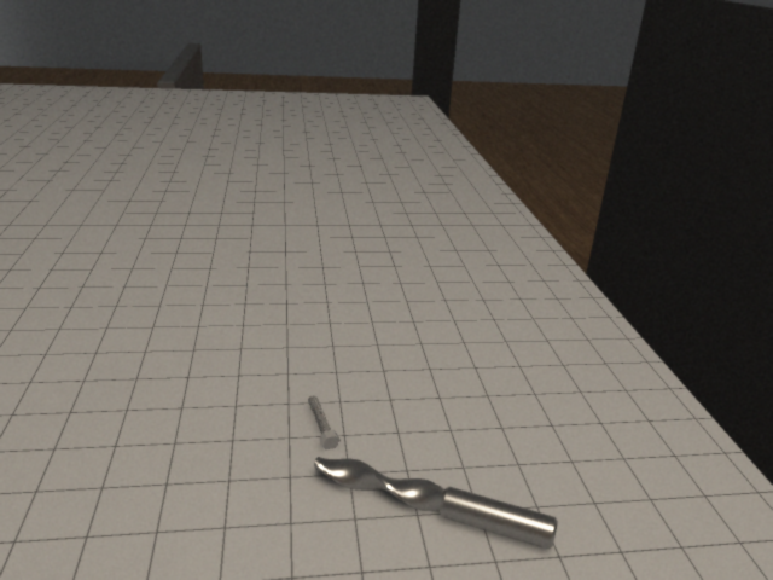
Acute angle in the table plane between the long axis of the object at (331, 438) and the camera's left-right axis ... 70 deg
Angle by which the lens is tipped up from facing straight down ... 62 deg
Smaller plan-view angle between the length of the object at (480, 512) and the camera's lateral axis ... 19 deg
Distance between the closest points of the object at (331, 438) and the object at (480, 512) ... 1.0 centimetres
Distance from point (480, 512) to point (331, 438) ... 7.5 centimetres
